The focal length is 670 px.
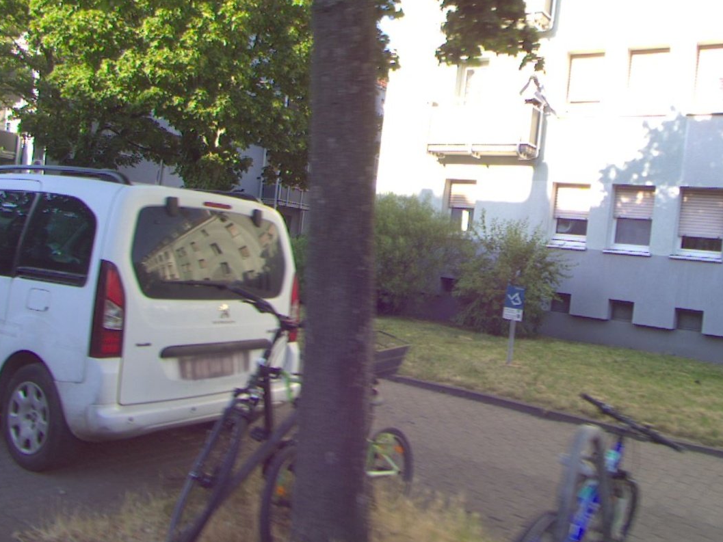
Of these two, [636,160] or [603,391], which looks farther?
[636,160]

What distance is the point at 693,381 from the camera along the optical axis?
9071mm

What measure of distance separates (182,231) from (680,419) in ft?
17.2

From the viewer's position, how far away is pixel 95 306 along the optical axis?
417 cm

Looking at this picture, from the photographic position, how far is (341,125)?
2971mm

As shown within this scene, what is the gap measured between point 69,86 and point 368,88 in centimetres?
1718

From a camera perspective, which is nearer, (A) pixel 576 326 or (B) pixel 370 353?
(B) pixel 370 353

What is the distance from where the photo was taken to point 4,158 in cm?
2886

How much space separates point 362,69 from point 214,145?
57.5ft

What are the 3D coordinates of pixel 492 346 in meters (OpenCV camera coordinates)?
(2.14, 1.18, 10.80)

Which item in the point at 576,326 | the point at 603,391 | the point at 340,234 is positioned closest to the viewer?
the point at 340,234

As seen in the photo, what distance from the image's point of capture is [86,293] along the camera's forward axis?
4.20 meters

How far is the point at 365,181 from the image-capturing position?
2.96 meters

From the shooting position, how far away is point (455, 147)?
49.7 feet

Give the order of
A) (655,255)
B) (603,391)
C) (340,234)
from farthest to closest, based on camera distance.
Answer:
1. (655,255)
2. (603,391)
3. (340,234)

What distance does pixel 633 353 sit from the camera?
11894 millimetres

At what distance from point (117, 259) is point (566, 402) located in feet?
16.3

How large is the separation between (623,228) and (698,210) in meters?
1.61

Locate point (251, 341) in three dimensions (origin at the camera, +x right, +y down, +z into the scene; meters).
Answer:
(-0.75, 0.48, 4.91)

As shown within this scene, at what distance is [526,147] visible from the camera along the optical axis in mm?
14266

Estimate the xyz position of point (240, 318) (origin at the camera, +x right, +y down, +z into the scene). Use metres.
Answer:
(-0.81, 0.32, 4.83)

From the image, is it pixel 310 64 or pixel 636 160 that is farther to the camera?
pixel 636 160

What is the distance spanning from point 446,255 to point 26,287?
9898 millimetres
